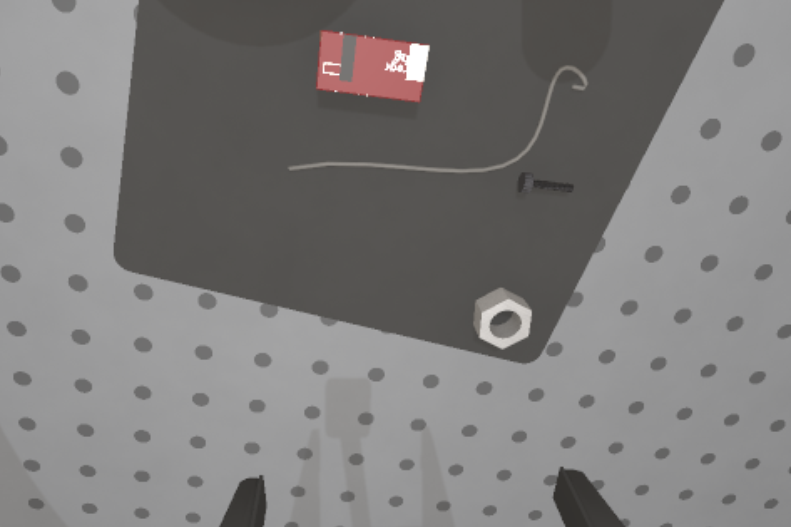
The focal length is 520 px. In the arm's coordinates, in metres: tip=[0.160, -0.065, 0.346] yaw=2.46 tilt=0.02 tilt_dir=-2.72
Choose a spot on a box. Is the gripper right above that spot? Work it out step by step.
Box: at (372, 66)
Where the gripper would land: (364, 201)
Gap right in the image ~ 0.002 m
Gap up in the image ~ 0.091 m
Image right, in the arm's axes = (cos(yaw), sin(yaw)) = (cos(2.46), sin(2.46)) = (-0.777, 0.630)
Image up, in the arm's axes = (-sin(yaw), cos(yaw)) = (-0.630, -0.777)
Move = gap right * image right + gap up * image up = 0.002 * (-0.777, 0.630) + 0.091 * (-0.630, -0.777) = (-0.059, -0.069) m
New position = tip + move = (0.160, -0.065) + (-0.059, -0.069) = (0.101, -0.134) m
Length of the move = sqrt((-0.059)**2 + (-0.069)**2) = 0.091 m
Lined up (within 0.02 m)? 0.091 >= 0.02, so no
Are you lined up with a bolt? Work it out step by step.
Bolt: at (530, 183)
Where the gripper would land: (364, 201)
Gap right in the image ~ 0.113 m
Gap up in the image ~ 0.016 m
Image right, in the arm's axes = (cos(yaw), sin(yaw)) = (cos(2.46), sin(2.46)) = (-0.777, 0.630)
Image up, in the arm's axes = (-sin(yaw), cos(yaw)) = (-0.630, -0.777)
Move = gap right * image right + gap up * image up = 0.113 * (-0.777, 0.630) + 0.016 * (-0.630, -0.777) = (-0.098, 0.059) m
New position = tip + move = (0.160, -0.065) + (-0.098, 0.059) = (0.062, -0.006) m
Length of the move = sqrt((-0.098)**2 + 0.059**2) = 0.114 m
Lined up (within 0.02 m)? 0.114 >= 0.02, so no
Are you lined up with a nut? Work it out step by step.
Nut: at (507, 328)
Where the gripper would land: (364, 201)
Gap right in the image ~ 0.113 m
Gap up in the image ~ -0.103 m
Image right, in the arm's axes = (cos(yaw), sin(yaw)) = (cos(2.46), sin(2.46)) = (-0.777, 0.630)
Image up, in the arm's axes = (-sin(yaw), cos(yaw)) = (-0.630, -0.777)
Move = gap right * image right + gap up * image up = 0.113 * (-0.777, 0.630) + (-0.103) * (-0.630, -0.777) = (-0.023, 0.151) m
New position = tip + move = (0.160, -0.065) + (-0.023, 0.151) = (0.137, 0.086) m
Length of the move = sqrt((-0.023)**2 + 0.151**2) = 0.153 m
Lined up (within 0.02 m)? 0.153 >= 0.02, so no
